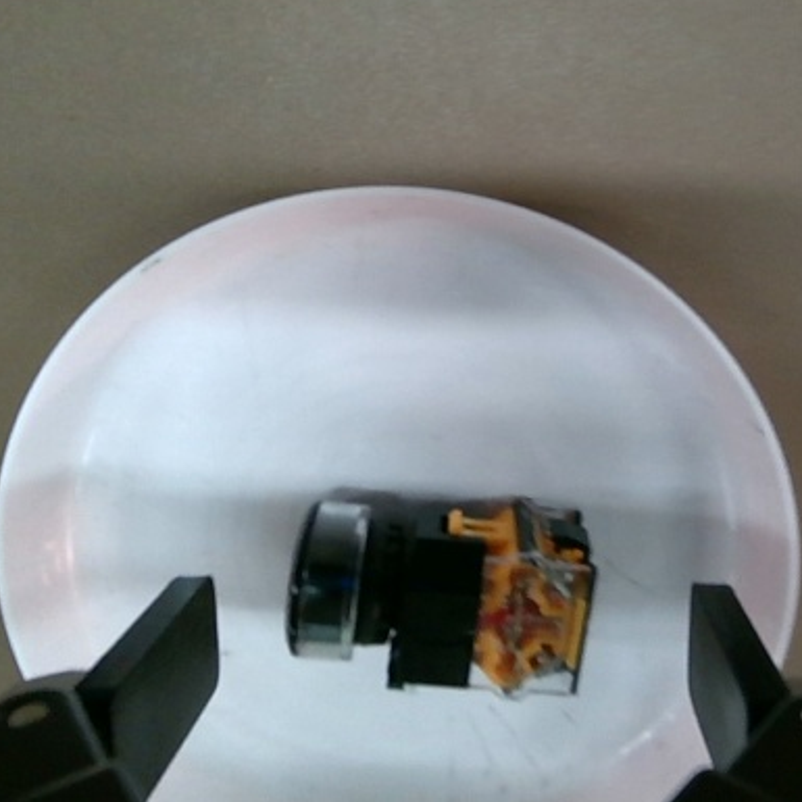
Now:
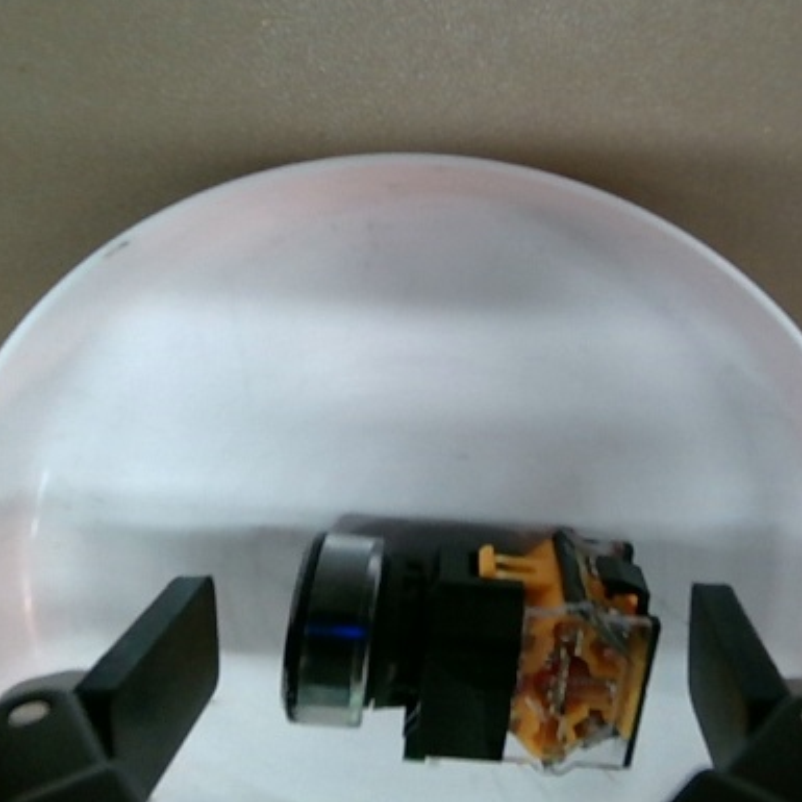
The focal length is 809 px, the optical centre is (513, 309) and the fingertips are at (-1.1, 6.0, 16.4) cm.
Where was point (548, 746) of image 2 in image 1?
[508, 676]
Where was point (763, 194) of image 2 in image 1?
[693, 218]
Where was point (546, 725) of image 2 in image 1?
[505, 658]
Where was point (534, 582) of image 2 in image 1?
[495, 538]
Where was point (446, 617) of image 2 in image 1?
[421, 567]
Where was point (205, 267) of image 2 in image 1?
[221, 280]
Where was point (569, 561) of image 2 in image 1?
[525, 522]
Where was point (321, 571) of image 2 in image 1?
[317, 532]
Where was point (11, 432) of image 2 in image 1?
[58, 419]
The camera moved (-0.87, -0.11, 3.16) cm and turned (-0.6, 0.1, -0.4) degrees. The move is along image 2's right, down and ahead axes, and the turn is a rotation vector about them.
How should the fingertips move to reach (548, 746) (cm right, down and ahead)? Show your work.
Same point in image 1: (508, 676)
Lens distortion: small
Corrected for the turn = (508, 676) rotated by (0.6, -0.1, 0.4) degrees = (504, 666)
Parallax in y = 666 - 746 = -80 px
Pixels from centre = 666 - 309 = 357 px
Depth = (focal length × move down - pixels from centre × move ahead) / parallax = (809 × (-0.11) - 357 × 3.16) / (-80) = (-88.99 - 1128.12) / (-80) = -1217.11 / (-80) = 15.2 cm
Right of the camera = (x - centre x) × depth / focal length = (548 - 513) × 15.2 / 809 = 0.7 cm
Down from the camera = (y - centre y) × depth / focal length = (746 - 309) × 15.2 / 809 = 8.2 cm
From the fingertips = (right, down, depth) - fingertips = (0.7, 8.2, 15.2) - (-1.1, 6.0, 16.4) = (1.8, 2.2, -1.2) cm
If I closed now, would that point be between the fingertips? no
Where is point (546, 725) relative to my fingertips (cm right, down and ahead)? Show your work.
Same point in image 1: (505, 658)
Lens distortion: small
Corrected for the turn = (505, 658) rotated by (0.6, -0.1, 0.4) degrees = (501, 648)
Parallax in y = 648 - 725 = -77 px
Pixels from centre = 648 - 309 = 339 px
Depth = (focal length × move down - pixels from centre × move ahead) / parallax = (809 × (-0.11) - 339 × 3.16) / (-77) = (-88.99 - 1071.24) / (-77) = -1160.23 / (-77) = 15.1 cm
Right of the camera = (x - centre x) × depth / focal length = (546 - 513) × 15.1 / 809 = 0.6 cm
Down from the camera = (y - centre y) × depth / focal length = (725 - 309) × 15.1 / 809 = 7.8 cm
From the fingertips = (right, down, depth) - fingertips = (0.6, 7.8, 15.1) - (-1.1, 6.0, 16.4) = (1.7, 1.8, -1.3) cm
If I closed now, would that point be between the fingertips? maybe
